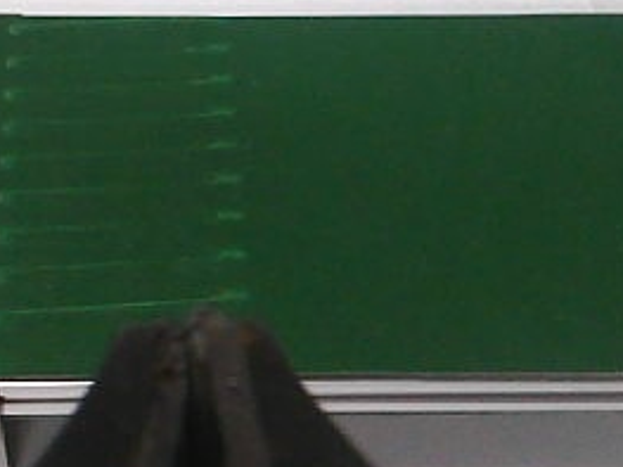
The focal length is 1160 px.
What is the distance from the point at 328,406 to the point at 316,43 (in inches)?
5.36

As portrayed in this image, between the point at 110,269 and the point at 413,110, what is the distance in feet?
0.403

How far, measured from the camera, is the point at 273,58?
415 mm

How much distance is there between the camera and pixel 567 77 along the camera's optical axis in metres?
0.426

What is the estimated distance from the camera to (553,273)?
37.7cm

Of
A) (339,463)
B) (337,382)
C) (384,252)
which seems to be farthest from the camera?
(384,252)

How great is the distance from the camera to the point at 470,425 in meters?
0.423

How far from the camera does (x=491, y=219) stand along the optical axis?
1.267ft

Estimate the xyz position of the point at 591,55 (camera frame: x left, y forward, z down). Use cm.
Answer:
(-10.1, 43.3, -6.5)

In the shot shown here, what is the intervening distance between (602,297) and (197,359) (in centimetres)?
28.3

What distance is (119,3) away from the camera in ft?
1.681

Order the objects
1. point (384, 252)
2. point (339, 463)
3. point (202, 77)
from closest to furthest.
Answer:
point (339, 463)
point (384, 252)
point (202, 77)

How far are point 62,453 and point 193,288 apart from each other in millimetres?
270

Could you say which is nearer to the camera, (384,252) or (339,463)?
(339,463)

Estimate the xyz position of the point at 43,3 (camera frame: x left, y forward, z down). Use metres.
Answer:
(0.120, 0.507, -0.103)

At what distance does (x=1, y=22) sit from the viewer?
0.409 metres

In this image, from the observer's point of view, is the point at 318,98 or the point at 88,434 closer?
the point at 88,434

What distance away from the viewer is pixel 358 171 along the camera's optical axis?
391 mm

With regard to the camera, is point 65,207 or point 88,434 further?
point 65,207

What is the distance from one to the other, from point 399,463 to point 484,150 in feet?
0.363

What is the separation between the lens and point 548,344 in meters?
0.362

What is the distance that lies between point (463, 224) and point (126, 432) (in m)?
0.298

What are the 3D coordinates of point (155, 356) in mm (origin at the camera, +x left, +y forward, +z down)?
(14, 106, 11)
